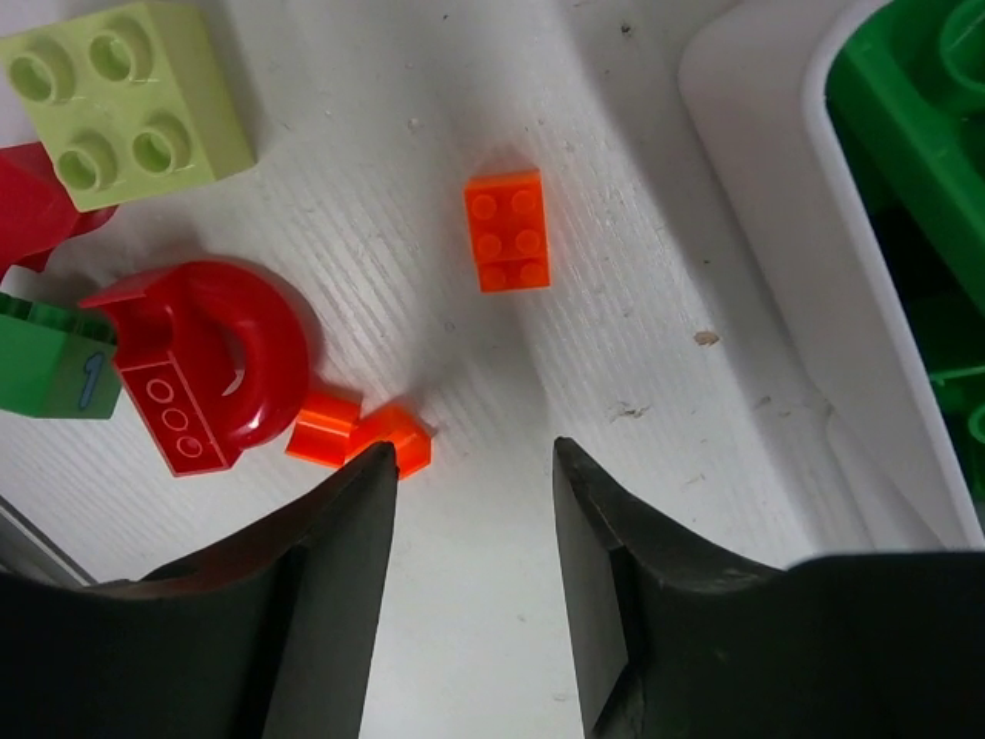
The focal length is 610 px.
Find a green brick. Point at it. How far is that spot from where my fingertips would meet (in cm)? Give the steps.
Where the fingertips would meet: at (474, 452), depth ~ 14.9 cm
Green brick: at (120, 85), depth ~ 10.7 cm
Ahead = object depth - fingertip depth = 10.7 - 14.9 = -4.2 cm
Right of the fingertips ~ -6.2 cm
Down from the fingertips ~ -7.1 cm
Total distance = sqrt(ahead**2 + right**2 + down**2) = sqrt((-4.2)**2 + (-6.2)**2 + (-7.1)**2) = 10.3 cm
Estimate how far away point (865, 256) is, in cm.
6.6
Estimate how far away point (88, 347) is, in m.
0.136
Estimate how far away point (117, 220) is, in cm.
14.2
